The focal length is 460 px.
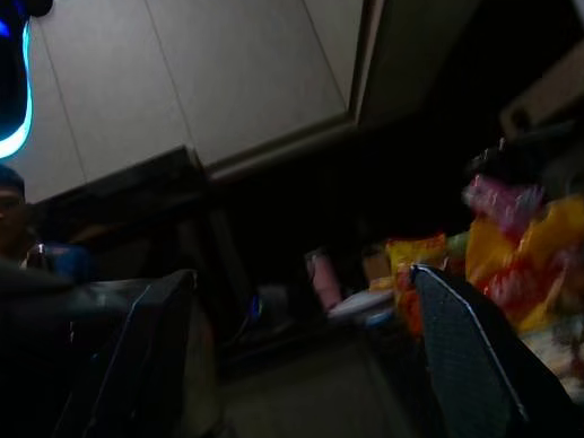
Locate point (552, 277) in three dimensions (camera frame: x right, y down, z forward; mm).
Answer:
(324, 72, 584)

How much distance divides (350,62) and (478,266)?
2.001ft

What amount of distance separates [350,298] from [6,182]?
892mm

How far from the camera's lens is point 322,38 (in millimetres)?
1234

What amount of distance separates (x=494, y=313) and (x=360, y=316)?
0.96 m

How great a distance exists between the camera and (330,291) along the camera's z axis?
120.2 cm

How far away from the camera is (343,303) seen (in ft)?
3.82

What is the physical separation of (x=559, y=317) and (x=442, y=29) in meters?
0.62

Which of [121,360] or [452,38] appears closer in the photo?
[121,360]

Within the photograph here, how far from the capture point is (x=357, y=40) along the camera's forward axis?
957 mm

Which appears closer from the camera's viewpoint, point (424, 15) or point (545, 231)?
point (545, 231)

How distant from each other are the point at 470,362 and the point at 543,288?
576 millimetres

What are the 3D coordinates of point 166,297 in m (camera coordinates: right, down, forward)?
(-0.025, 0.016, 0.090)

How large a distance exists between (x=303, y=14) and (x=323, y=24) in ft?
0.52

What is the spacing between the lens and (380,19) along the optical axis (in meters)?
0.85

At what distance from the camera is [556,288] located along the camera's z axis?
0.57 metres

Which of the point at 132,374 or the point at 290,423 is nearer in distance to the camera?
the point at 132,374

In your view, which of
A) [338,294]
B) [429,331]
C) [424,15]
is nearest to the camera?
[429,331]

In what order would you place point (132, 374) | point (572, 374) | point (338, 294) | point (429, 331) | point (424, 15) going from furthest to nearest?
1. point (338, 294)
2. point (424, 15)
3. point (572, 374)
4. point (429, 331)
5. point (132, 374)

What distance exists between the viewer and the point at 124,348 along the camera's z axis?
7.6 centimetres

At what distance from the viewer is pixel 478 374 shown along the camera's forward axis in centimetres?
7.8

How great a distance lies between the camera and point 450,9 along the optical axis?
0.87m

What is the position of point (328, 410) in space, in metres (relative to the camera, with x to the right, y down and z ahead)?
(0.069, 0.370, 0.891)
